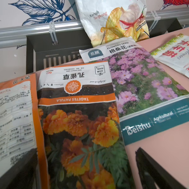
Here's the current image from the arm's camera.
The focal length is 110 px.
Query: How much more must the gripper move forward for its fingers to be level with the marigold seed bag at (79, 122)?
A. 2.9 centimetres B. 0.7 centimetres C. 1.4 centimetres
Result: A
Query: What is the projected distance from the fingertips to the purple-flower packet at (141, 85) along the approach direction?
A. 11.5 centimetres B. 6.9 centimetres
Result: B
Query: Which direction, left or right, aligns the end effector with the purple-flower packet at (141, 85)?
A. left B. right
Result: B
